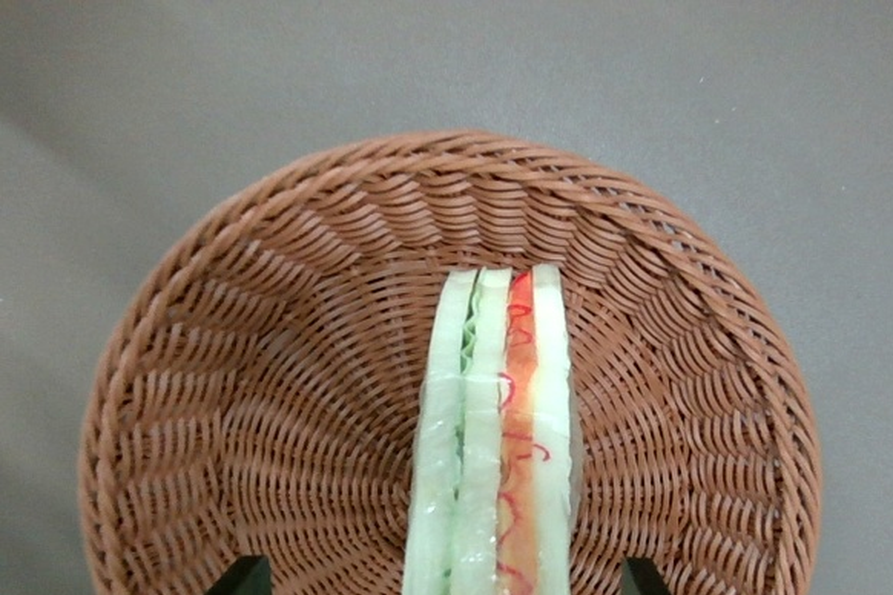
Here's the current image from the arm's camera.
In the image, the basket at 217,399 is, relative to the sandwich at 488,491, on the left.
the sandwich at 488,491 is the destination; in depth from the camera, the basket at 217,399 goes closer
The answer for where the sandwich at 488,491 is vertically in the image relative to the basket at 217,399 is down.
